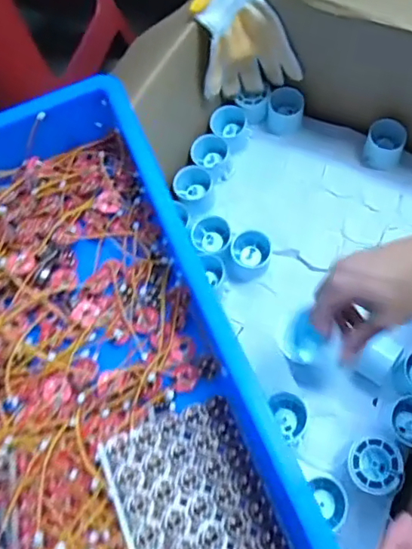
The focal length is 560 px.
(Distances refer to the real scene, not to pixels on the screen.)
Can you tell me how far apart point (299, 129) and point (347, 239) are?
7.02 inches

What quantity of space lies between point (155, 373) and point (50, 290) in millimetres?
111

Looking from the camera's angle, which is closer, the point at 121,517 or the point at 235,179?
the point at 121,517

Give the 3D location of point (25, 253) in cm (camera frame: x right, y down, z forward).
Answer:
(-14.8, -2.0, 49.2)

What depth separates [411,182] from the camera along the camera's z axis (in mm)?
737

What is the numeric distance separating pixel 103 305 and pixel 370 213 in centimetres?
40.5

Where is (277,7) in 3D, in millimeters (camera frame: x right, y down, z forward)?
(82, -312, 612)

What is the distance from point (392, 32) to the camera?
569 millimetres

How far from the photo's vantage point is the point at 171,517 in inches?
16.37

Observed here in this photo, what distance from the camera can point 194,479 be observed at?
0.43 meters

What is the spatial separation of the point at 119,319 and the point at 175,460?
119mm

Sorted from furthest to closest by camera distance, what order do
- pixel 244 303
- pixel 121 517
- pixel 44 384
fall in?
pixel 244 303
pixel 44 384
pixel 121 517

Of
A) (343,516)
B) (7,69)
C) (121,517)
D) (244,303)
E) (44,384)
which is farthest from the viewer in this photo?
(7,69)

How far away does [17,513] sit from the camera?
43.6cm

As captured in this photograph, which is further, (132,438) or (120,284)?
(120,284)

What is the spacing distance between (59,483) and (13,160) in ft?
0.89

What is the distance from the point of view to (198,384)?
0.47 m

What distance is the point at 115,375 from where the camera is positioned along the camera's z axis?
18.34 inches

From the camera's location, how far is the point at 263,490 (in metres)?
0.43

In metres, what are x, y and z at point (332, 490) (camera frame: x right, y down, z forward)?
(0.135, 0.222, 0.621)

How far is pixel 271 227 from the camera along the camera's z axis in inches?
29.00

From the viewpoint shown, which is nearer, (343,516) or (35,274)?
(35,274)

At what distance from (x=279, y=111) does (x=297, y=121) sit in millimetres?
36
